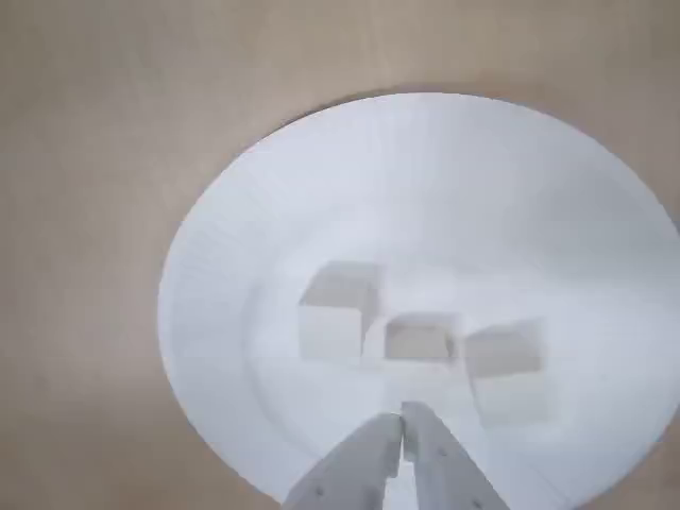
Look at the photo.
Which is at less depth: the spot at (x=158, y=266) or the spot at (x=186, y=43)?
The spot at (x=186, y=43) is closest.
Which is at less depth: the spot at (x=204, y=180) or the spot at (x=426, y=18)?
The spot at (x=426, y=18) is closest.
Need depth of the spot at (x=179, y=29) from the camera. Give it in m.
I'd estimate 0.132 m.
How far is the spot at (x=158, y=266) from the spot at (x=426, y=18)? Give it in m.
About 0.136 m.
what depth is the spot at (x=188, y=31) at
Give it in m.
About 0.132 m.
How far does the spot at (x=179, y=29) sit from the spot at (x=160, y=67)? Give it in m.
About 0.015 m, straight-line.
